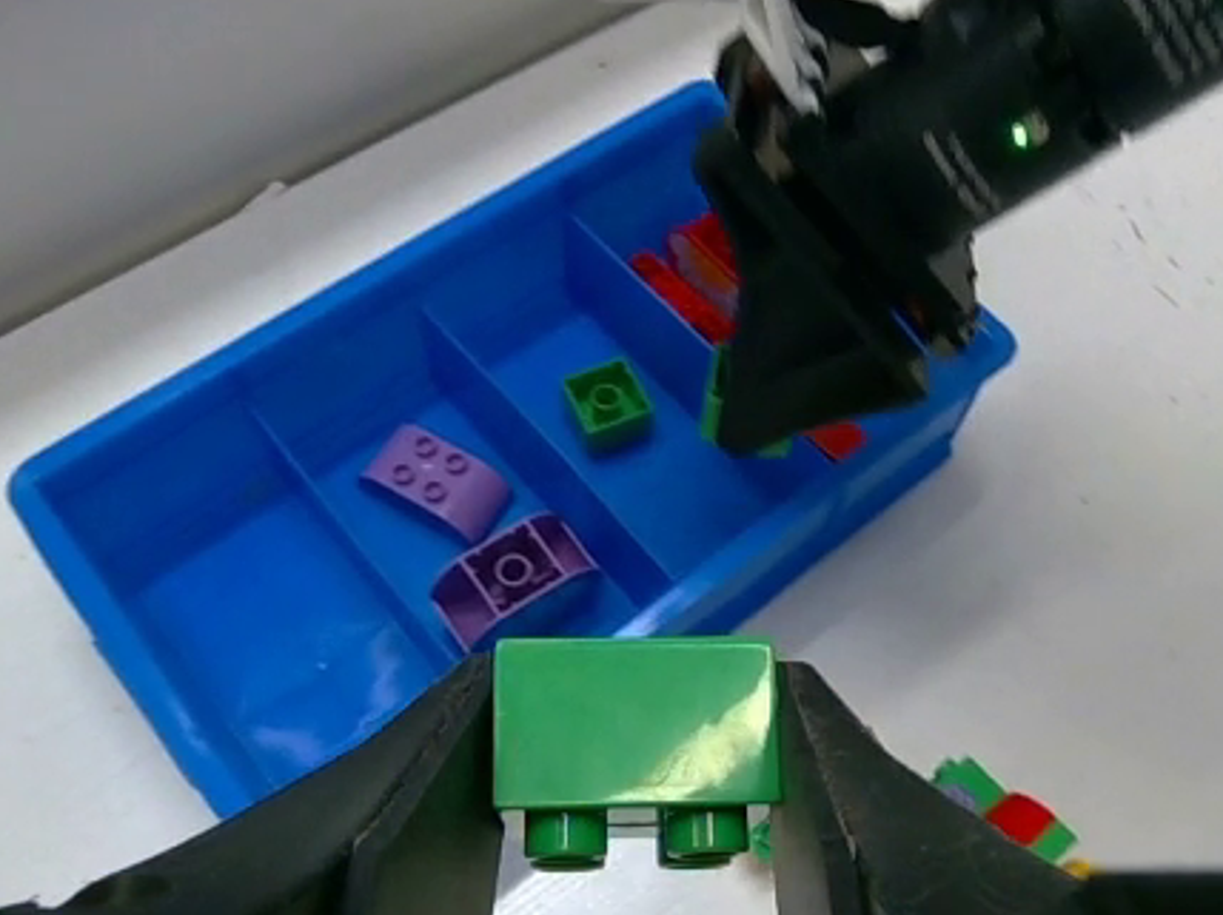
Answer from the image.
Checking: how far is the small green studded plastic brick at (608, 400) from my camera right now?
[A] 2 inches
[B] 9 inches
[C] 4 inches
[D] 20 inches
D
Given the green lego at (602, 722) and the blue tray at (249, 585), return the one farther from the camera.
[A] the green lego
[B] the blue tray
B
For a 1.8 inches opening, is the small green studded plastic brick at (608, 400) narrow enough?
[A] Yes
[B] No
A
